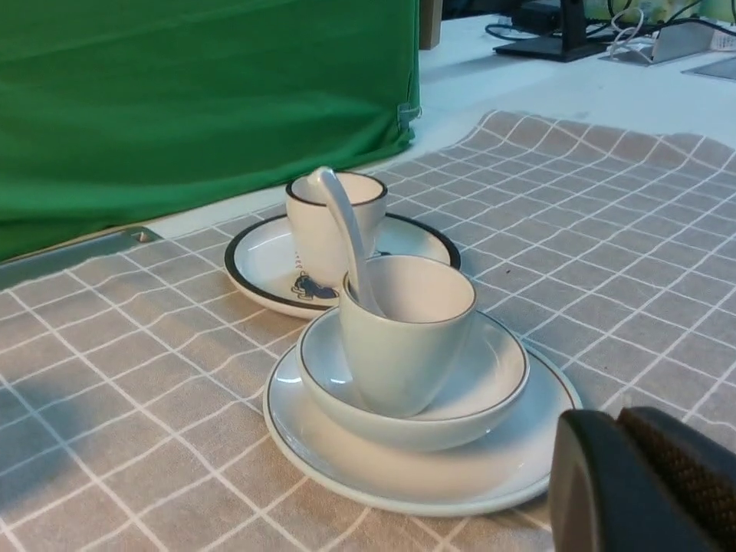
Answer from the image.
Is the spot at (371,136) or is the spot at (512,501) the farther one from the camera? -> spot at (371,136)
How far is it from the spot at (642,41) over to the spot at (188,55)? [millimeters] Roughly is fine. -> 1261
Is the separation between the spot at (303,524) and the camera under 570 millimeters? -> yep
